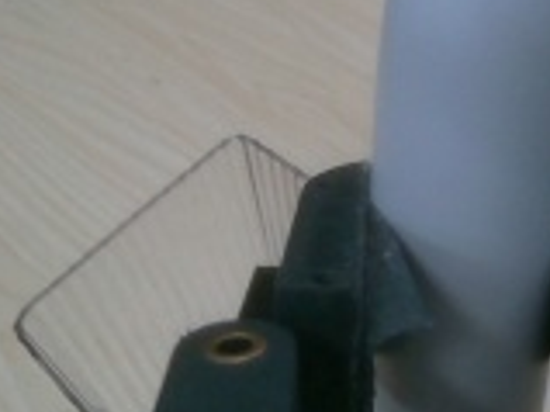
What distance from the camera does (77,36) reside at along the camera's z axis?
0.50 metres

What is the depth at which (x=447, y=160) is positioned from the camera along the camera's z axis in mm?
81

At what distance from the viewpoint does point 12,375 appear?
34.1 cm

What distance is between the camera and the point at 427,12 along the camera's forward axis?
77mm

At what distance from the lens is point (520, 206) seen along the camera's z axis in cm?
8.1

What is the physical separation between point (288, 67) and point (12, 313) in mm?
203

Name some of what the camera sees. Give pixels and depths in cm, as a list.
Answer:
- thicker waist (482, 209): 8.1 cm

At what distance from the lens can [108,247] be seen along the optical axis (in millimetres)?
238

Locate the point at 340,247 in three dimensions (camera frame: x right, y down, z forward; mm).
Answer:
(7, 4, 80)

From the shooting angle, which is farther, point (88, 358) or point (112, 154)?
point (112, 154)

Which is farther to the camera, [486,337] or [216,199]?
[216,199]

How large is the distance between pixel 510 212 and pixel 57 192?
35.7cm

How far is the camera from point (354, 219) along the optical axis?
0.282 ft

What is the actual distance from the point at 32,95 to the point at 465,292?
42.3cm

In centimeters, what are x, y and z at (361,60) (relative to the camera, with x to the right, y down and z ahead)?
(5.3, -8.8, 45.0)

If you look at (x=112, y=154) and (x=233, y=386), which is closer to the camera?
(x=233, y=386)

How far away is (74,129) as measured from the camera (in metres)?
0.44
